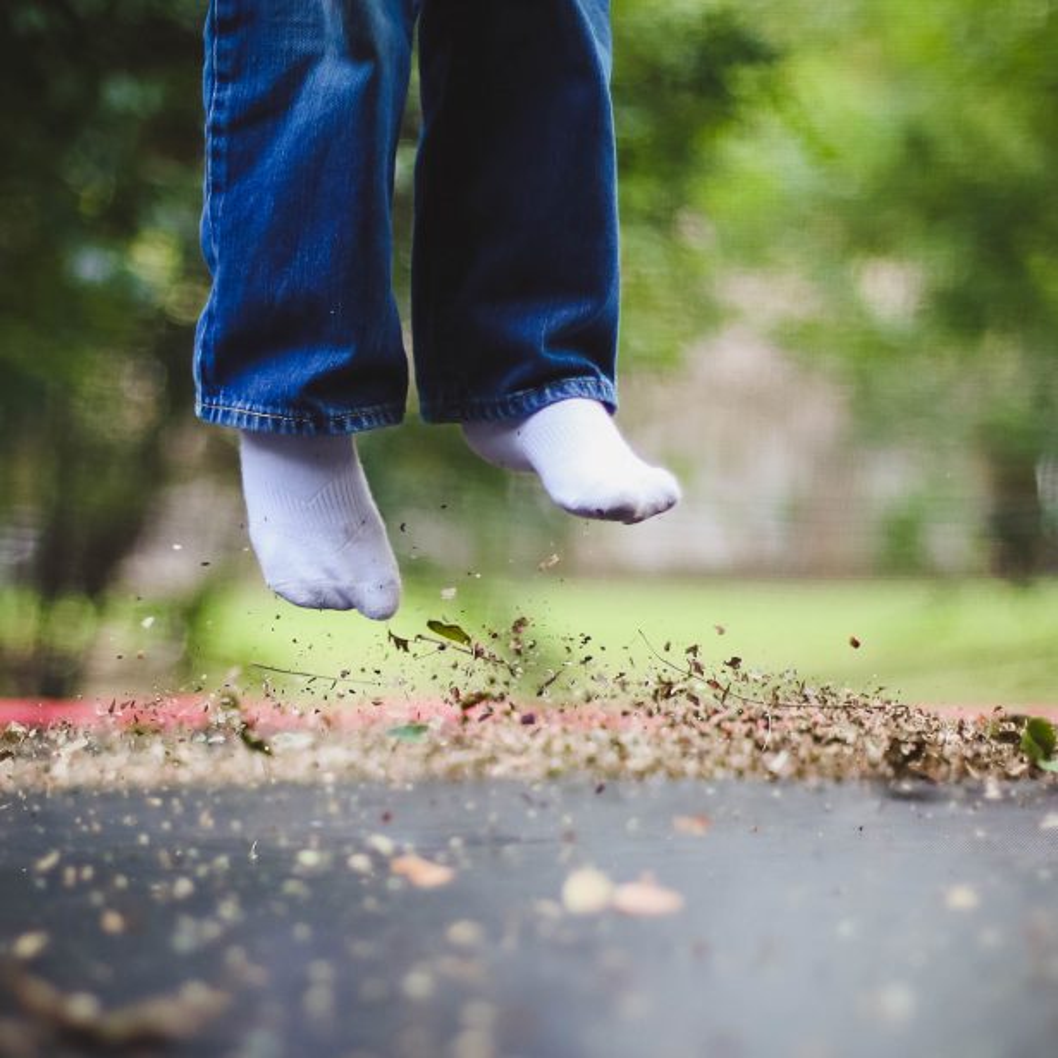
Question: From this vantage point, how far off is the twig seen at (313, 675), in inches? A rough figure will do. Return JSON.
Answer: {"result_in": 70}

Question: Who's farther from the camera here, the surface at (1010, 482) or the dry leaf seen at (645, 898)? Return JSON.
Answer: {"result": "surface at (1010, 482)"}

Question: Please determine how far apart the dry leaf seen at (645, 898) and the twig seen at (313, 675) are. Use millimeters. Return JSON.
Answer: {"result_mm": 625}

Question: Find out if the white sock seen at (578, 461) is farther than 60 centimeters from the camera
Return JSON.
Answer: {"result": true}

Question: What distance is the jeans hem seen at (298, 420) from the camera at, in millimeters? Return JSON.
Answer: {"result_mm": 1414}

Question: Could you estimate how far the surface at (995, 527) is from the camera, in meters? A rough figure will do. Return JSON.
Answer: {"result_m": 2.46}

